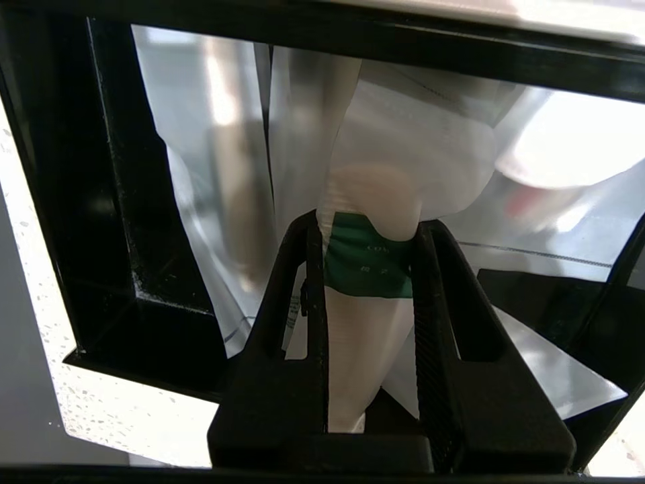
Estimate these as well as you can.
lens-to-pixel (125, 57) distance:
6.1 inches
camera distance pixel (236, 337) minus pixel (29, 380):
-39.7 inches
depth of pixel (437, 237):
4.7 inches
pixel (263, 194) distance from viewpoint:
6.3 inches
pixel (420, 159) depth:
4.6 inches
